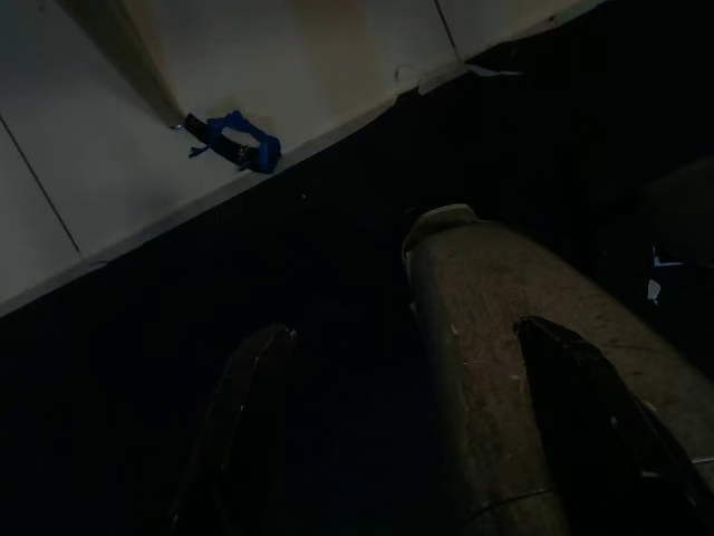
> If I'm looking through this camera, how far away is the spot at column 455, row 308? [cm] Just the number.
14.9
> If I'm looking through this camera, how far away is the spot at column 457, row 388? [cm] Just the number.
12.0
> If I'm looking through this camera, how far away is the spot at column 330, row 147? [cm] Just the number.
50.7
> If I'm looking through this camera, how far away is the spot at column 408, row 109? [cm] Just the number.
52.1
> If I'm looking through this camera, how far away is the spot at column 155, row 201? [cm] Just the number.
48.7
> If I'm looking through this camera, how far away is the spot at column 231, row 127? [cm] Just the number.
47.6
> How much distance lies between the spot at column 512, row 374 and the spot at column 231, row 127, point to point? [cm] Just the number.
43.5
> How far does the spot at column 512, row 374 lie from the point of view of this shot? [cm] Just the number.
11.7
